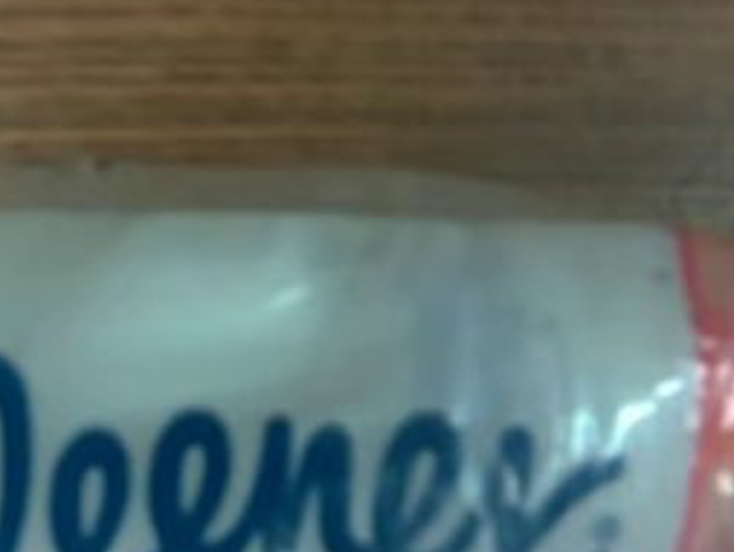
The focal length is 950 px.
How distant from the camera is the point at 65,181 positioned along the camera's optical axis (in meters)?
0.159

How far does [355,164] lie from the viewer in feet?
0.586

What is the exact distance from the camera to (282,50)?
17.3 centimetres

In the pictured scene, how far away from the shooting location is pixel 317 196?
6.73 inches

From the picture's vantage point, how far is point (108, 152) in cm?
16.4

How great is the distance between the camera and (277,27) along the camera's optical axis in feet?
0.565

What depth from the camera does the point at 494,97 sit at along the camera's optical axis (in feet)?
0.610

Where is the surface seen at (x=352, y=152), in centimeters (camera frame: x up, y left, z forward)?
(2.2, 0.3, 17.8)

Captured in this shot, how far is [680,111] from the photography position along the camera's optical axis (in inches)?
7.79

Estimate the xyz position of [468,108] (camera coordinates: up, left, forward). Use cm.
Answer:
(3.0, -1.7, 18.4)

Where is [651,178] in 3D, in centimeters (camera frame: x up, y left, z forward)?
(1.8, -5.3, 19.7)

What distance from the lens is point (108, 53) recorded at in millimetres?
163
